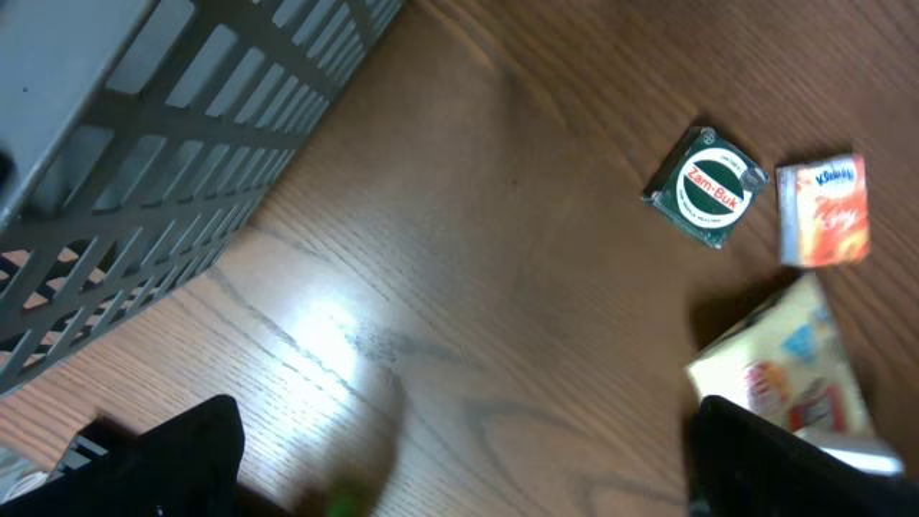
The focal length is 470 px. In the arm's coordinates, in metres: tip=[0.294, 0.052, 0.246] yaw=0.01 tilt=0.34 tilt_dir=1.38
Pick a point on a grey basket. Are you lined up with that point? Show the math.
Grey basket: at (141, 178)
Going straight down, the gripper lands at: (438, 262)
Gap right in the picture ≈ -0.096 m
Gap up in the picture ≈ 0.052 m
Picture right, in the arm's axes = (cos(yaw), sin(yaw)) = (cos(0.01), sin(0.01)) = (1.000, 0.010)
Picture up, in the arm's axes = (-sin(yaw), cos(yaw)) = (-0.010, 1.000)
Move = gap right × picture right + gap up × picture up = -0.096 × (1.000, 0.010) + 0.052 × (-0.010, 1.000) = (-0.097, 0.051) m
New position = tip + move = (0.294, 0.052) + (-0.097, 0.051) = (0.197, 0.103) m
Distance to move = √((-0.097)² + 0.051²) = 0.110 m
Lined up (within 0.02 m)? 0.110 ≥ 0.02, so no
